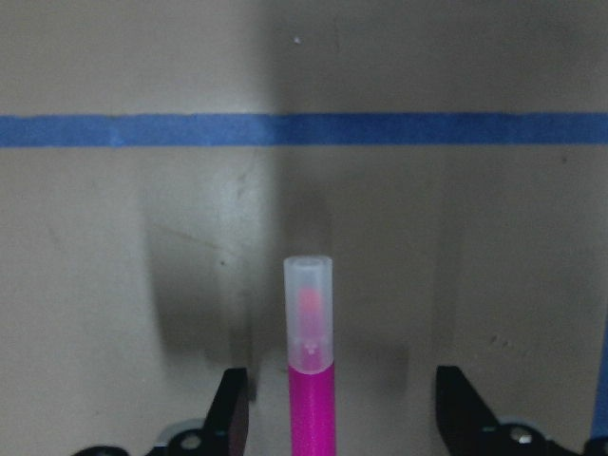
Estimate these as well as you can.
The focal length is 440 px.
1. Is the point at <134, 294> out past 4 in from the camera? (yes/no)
yes
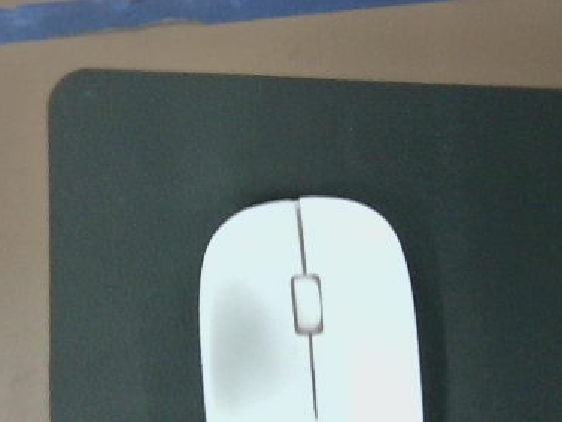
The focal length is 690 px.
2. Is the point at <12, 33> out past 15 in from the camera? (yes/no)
no
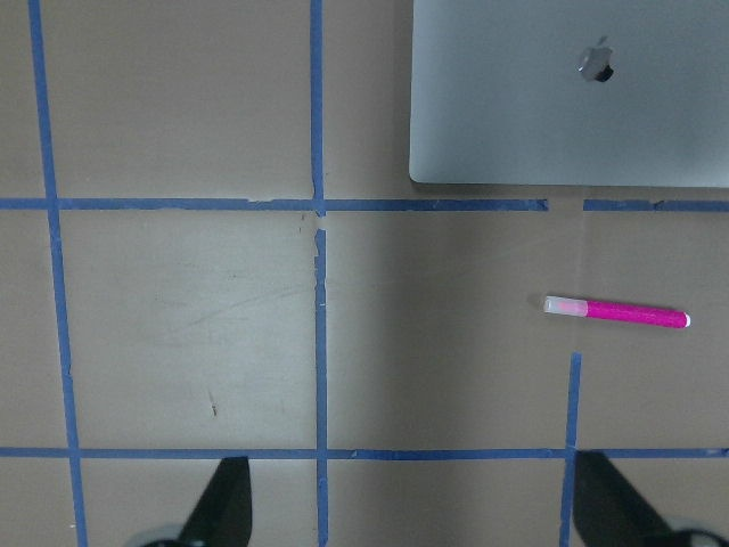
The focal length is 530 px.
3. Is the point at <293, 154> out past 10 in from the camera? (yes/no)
yes
